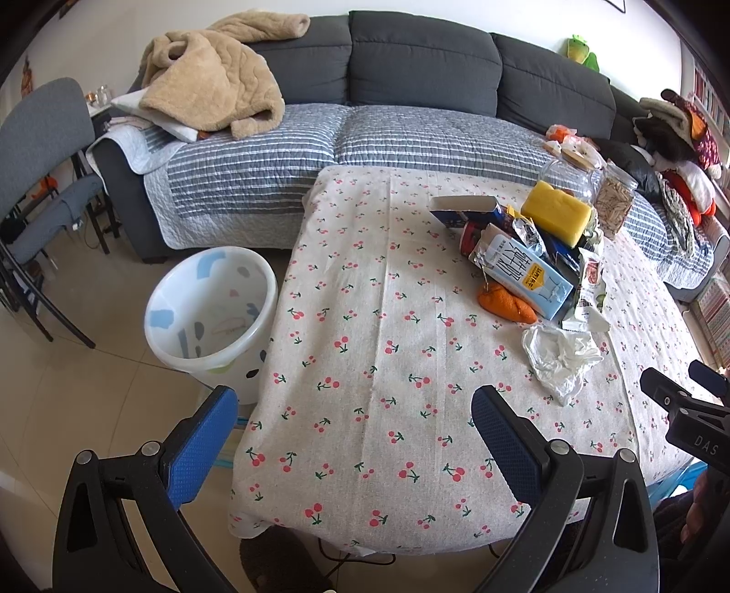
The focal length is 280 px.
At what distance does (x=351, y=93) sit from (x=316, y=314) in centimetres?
95.6

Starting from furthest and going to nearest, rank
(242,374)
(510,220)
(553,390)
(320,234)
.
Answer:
(320,234), (242,374), (510,220), (553,390)

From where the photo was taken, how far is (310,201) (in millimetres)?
452

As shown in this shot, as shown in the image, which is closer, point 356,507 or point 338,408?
point 356,507

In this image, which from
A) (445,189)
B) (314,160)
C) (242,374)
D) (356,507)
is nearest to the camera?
(356,507)

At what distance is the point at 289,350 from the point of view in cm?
26.0

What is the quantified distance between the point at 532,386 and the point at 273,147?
63.8 centimetres

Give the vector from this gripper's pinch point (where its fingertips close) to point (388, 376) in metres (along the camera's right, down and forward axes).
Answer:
(0.027, 0.025, 0.106)

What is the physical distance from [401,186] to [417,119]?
1.338 ft

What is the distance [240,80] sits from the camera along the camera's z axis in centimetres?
60.3

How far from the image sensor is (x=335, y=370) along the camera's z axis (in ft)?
0.79

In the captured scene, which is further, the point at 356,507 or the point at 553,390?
the point at 553,390

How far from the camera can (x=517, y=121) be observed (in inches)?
31.06

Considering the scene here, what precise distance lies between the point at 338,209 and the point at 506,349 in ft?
1.05

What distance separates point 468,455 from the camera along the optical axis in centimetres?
18.7

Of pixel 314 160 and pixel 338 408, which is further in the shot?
pixel 314 160

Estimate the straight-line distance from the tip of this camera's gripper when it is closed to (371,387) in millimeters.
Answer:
105

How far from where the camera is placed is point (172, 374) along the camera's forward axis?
57.1cm

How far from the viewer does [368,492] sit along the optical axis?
0.560ft

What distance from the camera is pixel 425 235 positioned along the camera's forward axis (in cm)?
37.4

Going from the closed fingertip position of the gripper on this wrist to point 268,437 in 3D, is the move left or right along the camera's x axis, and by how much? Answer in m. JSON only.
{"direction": "left", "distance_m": 0.072}

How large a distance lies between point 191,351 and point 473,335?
0.41 meters

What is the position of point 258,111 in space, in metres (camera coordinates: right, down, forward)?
(-0.242, -0.485, 0.535)

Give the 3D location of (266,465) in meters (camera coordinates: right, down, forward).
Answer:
(-0.071, 0.123, 0.186)

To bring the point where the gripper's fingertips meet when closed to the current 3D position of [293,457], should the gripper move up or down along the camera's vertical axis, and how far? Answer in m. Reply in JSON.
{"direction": "down", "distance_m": 0.081}

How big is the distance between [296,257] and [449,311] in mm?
199

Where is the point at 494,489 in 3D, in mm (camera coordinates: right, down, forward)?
(107, 141, 165)
